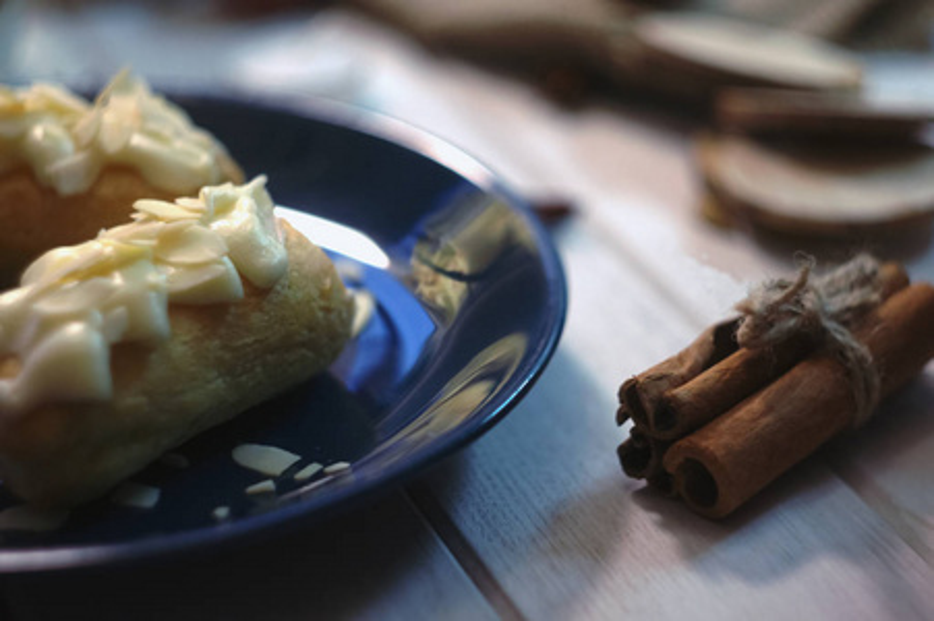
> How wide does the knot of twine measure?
1.2 inches.
